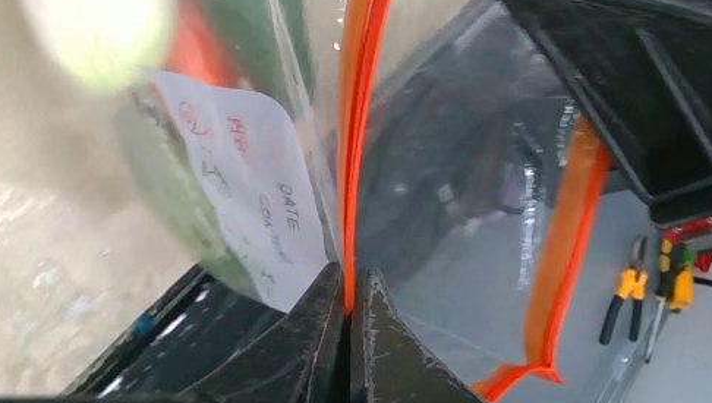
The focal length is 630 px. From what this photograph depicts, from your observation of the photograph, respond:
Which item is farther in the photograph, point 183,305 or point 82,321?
point 183,305

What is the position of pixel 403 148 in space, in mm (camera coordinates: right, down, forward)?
(35, -39, 455)

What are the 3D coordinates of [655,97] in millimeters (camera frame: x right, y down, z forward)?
(84, -29, 171)

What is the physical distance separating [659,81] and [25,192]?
275 millimetres

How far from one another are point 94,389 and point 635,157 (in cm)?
29.4

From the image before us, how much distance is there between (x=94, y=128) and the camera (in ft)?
1.041

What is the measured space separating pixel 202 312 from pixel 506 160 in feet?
0.735

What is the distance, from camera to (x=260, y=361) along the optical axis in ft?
0.295

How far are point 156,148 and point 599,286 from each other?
56.6cm

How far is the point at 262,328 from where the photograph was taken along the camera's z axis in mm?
405

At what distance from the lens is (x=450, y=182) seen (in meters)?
0.474

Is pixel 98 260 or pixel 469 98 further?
pixel 469 98

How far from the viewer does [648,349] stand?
85.0 cm

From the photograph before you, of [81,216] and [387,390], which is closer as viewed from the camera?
[387,390]

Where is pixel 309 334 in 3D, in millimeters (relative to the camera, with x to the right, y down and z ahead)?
(-7, 20, 99)

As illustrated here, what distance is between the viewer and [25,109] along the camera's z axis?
0.967 ft

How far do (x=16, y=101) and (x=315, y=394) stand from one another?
270 mm

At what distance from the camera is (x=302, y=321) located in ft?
0.344

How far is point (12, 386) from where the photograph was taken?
1.038 ft

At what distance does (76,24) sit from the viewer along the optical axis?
0.251 m

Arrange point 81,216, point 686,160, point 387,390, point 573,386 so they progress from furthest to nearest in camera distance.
point 573,386
point 81,216
point 686,160
point 387,390

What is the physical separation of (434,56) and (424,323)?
207 mm

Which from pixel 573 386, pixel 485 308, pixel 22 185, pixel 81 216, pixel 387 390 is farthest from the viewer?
pixel 573 386
